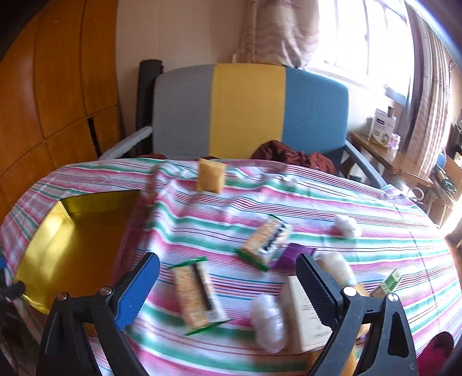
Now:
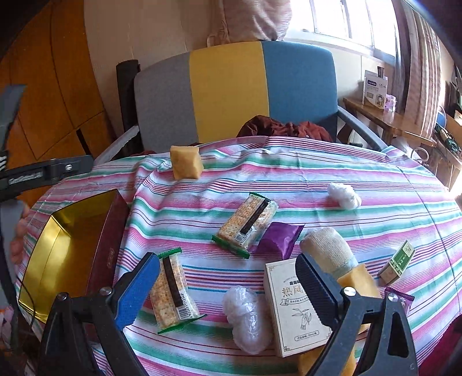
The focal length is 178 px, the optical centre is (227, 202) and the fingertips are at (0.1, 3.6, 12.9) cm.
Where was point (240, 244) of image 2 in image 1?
[261, 259]
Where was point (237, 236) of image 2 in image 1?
[259, 251]
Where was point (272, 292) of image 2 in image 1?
[294, 300]
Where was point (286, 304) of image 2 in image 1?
[305, 309]
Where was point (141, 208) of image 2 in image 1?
[163, 213]
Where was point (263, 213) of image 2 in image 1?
[280, 234]
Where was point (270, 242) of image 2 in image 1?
[288, 260]
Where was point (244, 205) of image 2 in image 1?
[265, 225]
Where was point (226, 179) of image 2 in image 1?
[247, 198]
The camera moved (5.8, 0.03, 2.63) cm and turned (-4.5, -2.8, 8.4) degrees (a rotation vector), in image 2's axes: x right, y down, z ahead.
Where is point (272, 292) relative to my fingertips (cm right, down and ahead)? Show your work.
In image 1: (294, 300)
Lens distortion: too large to triangulate
Depth: about 14.6 cm
Right of the camera: about 4.2 cm
Down from the camera: about 8.4 cm
Offset = (right, down, depth) - fingertips = (4.2, 8.4, 14.6) - (0.1, 3.6, 12.9) = (4.1, 4.8, 1.7) cm
Would the fingertips close on that exact spot? no
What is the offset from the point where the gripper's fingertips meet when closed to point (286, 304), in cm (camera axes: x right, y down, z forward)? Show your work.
In image 1: (305, 309)
Lens distortion: too large to triangulate
Depth: about 13.4 cm
Right of the camera: about 5.3 cm
Down from the camera: about 9.2 cm
Offset = (right, down, depth) - fingertips = (5.3, 9.2, 13.4) - (0.1, 3.6, 12.9) = (5.2, 5.6, 0.5) cm
Would the fingertips close on that exact spot? no
